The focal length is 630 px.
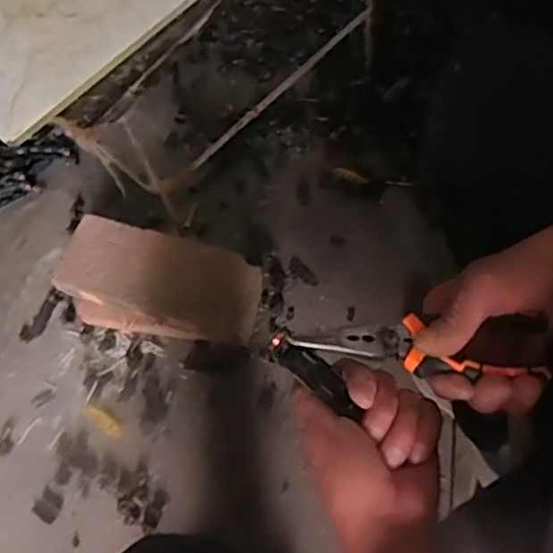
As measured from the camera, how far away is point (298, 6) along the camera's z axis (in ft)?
3.197

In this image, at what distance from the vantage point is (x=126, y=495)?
785 millimetres

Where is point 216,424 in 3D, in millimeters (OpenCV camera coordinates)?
(-68, 174, 814)

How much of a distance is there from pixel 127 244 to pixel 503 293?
1.786 feet

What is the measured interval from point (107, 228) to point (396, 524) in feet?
1.928

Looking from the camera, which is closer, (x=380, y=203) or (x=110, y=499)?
(x=110, y=499)

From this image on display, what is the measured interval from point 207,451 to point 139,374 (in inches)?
4.98

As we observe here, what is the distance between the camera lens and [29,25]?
0.510 meters

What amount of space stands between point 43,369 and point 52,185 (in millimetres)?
275

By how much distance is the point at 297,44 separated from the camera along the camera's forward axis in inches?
38.81

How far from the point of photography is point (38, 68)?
1.614 ft

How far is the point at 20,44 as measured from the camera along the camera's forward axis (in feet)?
1.645

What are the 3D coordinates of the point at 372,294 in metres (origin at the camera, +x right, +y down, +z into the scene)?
(0.132, 0.023, 0.860)

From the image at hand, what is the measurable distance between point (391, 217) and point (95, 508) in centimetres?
50.3

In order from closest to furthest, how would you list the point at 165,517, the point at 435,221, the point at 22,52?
1. the point at 22,52
2. the point at 165,517
3. the point at 435,221

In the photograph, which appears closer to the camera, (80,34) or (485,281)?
(485,281)

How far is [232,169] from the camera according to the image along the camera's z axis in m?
0.940

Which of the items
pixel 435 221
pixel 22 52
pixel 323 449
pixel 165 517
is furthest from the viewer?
pixel 435 221

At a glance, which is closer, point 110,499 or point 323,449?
point 323,449

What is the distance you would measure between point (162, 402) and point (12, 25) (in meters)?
0.473

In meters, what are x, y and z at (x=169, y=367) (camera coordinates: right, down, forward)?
(-0.130, 0.110, 0.841)

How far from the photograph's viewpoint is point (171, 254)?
2.633 feet

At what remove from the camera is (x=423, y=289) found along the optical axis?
861 mm
